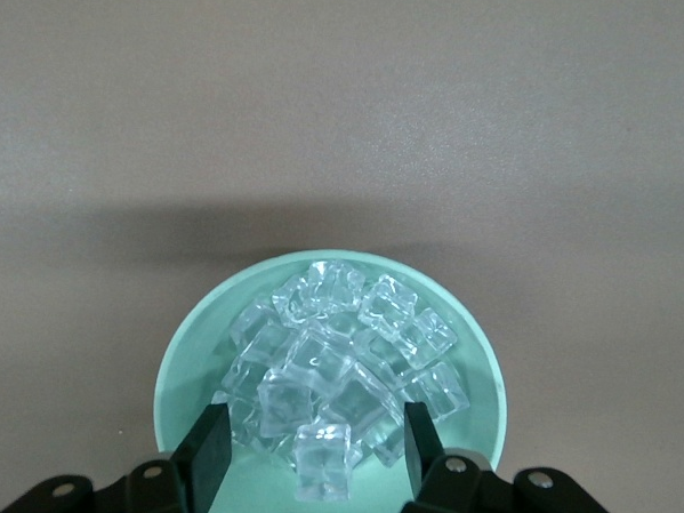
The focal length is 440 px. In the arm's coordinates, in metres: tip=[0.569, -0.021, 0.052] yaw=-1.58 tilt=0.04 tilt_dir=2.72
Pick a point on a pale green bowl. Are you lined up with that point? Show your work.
Pale green bowl: at (255, 502)
Where the gripper would land: (320, 389)
Error right in the picture ≈ -0.029 m
Error up in the picture ≈ -0.047 m
Picture right, in the arm's axes = (cos(yaw), sin(yaw)) = (cos(-1.58), sin(-1.58)) = (-0.009, -1.000)
Picture up, in the arm's axes = (-sin(yaw), cos(yaw)) = (1.000, -0.009)
Move = error right * picture right + error up * picture up = -0.029 * (-0.009, -1.000) + (-0.047) * (1.000, -0.009) = (-0.047, 0.029) m
Goal = tip + move = (0.569, -0.021) + (-0.047, 0.029) = (0.522, 0.008) m
Length of the move = sqrt((-0.047)^2 + 0.029^2) = 0.055 m
Lined up (within 0.02 m)? 0.055 >= 0.02, so no
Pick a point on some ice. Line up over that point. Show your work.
Ice: at (321, 450)
Where the gripper would land: (320, 389)
Error right in the picture ≈ 0.000 m
Error up in the picture ≈ -0.025 m
Picture right, in the arm's axes = (cos(yaw), sin(yaw)) = (cos(-1.58), sin(-1.58)) = (-0.009, -1.000)
Picture up, in the arm's axes = (-sin(yaw), cos(yaw)) = (1.000, -0.009)
Move = error right * picture right + error up * picture up = 0.000 * (-0.009, -1.000) + (-0.025) * (1.000, -0.009) = (-0.025, 0.000) m
Goal = tip + move = (0.569, -0.021) + (-0.025, 0.000) = (0.544, -0.021) m
Length of the move = sqrt((-0.025)^2 + 0.000^2) = 0.025 m
Lined up already (within 0.02 m)? 0.025 >= 0.02, so no
